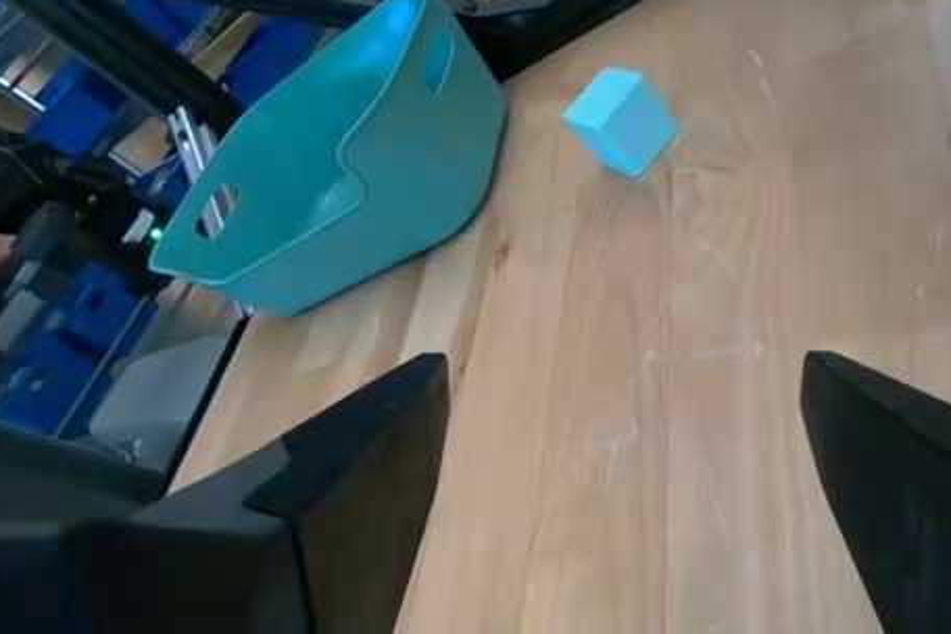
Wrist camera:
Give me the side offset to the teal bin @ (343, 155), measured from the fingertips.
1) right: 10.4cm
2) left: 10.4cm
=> 2)
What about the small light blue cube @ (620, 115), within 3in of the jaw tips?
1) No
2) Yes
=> 1)
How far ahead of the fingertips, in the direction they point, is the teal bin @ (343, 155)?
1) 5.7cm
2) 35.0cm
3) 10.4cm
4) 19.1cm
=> 4)
